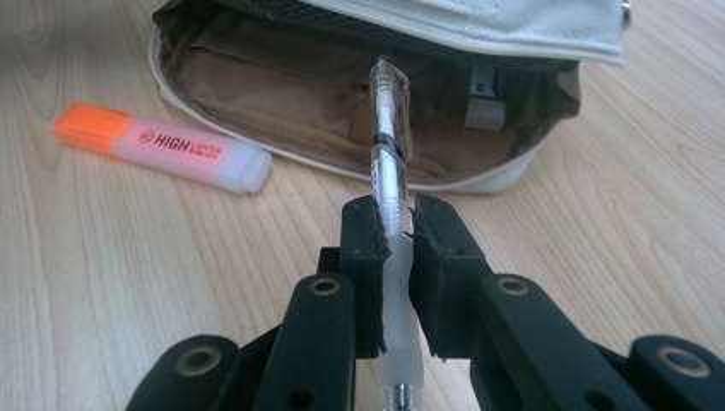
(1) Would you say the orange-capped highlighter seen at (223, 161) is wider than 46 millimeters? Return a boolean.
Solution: false
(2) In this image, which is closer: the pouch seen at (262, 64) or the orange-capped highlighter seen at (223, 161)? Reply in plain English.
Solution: The nearer to the camera, of the pouch seen at (262, 64) and the orange-capped highlighter seen at (223, 161), is the orange-capped highlighter.
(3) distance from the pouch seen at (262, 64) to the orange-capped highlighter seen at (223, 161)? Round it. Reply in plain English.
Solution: The real-world distance between the pouch seen at (262, 64) and the orange-capped highlighter seen at (223, 161) is approximately 7 centimeters.
